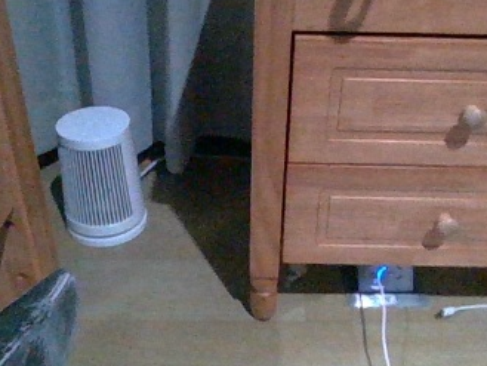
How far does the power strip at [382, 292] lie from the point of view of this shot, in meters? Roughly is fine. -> Estimated at 0.82 meters.
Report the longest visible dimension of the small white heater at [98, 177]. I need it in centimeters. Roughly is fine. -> Looks like 23 centimeters.
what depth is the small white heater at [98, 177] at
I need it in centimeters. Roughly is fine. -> About 93 centimeters.
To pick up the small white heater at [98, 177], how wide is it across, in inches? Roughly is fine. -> Something like 5 inches.
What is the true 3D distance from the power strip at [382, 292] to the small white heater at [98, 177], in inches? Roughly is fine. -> I get 18 inches.
